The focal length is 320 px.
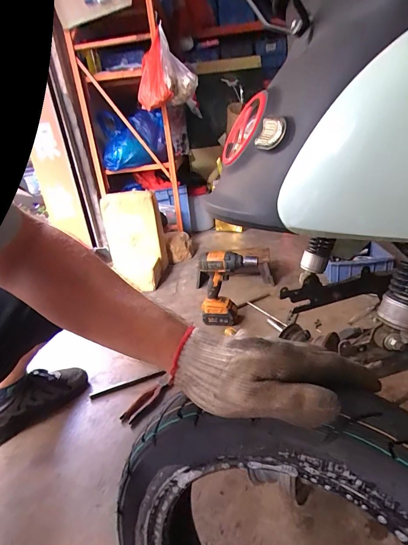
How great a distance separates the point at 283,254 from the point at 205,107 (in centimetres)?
137.1

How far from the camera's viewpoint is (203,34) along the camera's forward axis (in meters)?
2.358

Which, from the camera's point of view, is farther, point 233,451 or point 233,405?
point 233,451

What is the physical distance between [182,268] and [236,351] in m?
1.386

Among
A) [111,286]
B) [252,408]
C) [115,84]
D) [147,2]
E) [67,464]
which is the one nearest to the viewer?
[252,408]

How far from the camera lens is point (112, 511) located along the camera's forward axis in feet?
1.825

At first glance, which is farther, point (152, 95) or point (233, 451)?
point (152, 95)

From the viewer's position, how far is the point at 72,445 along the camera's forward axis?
70.6 centimetres

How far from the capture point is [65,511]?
0.571 meters

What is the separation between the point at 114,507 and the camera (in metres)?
0.561

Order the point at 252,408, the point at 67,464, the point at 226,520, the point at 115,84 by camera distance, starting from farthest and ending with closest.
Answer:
the point at 115,84 → the point at 67,464 → the point at 226,520 → the point at 252,408

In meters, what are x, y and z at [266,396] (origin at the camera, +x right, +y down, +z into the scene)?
(0.045, 0.089, 0.230)

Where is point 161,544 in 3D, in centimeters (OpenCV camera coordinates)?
(-4.4, 28.1, 33.0)

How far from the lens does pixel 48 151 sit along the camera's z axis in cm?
156.6

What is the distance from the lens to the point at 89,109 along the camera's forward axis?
1.605m

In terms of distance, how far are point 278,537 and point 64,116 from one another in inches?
67.22

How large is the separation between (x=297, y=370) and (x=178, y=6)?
9.330 ft

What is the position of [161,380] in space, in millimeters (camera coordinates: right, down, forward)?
(-112, 284, 838)

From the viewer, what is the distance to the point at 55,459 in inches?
26.64

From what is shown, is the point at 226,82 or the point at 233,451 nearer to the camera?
the point at 233,451

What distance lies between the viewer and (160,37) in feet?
4.799

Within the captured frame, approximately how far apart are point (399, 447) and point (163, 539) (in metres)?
0.257

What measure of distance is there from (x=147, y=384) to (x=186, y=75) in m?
1.287
